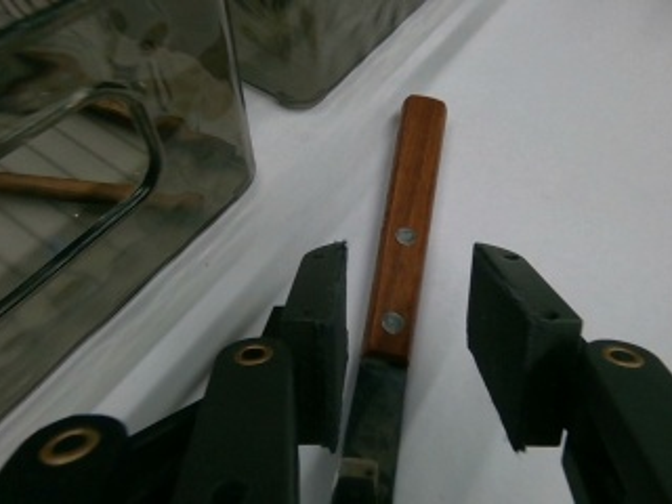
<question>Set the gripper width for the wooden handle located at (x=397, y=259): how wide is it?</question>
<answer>14 mm</answer>
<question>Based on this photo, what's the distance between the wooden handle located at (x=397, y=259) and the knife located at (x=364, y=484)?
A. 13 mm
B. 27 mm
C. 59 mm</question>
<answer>C</answer>
